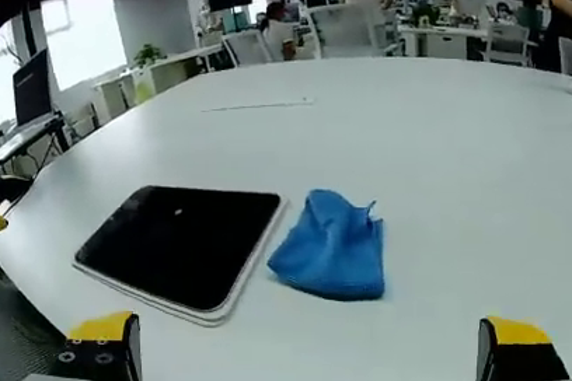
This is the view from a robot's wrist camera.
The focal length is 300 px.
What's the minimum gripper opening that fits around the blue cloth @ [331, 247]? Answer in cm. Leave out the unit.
8.0
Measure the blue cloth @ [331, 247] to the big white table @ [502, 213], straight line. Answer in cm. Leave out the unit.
18.8
